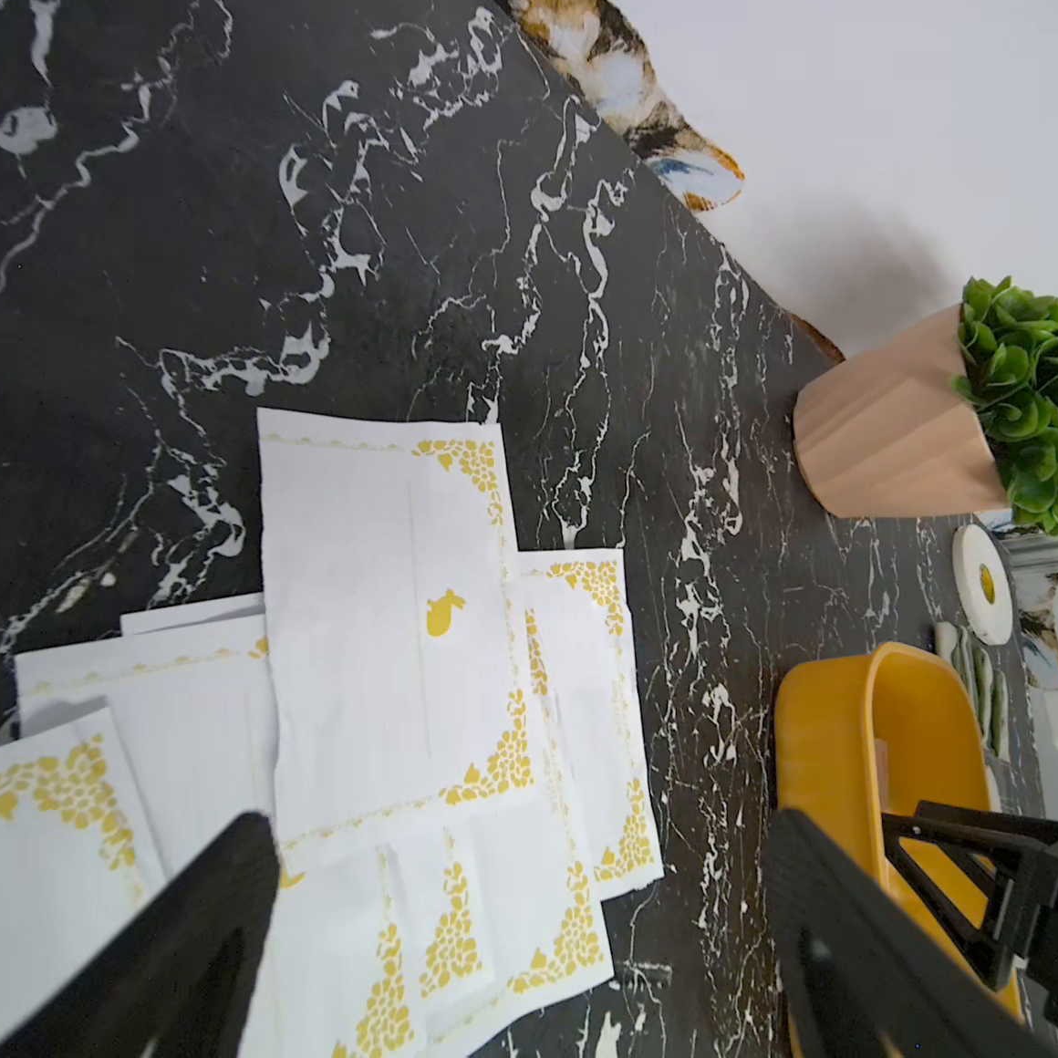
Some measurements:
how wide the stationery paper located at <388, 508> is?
Maybe 9.5 cm.
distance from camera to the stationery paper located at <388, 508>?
23.5 cm from the camera.
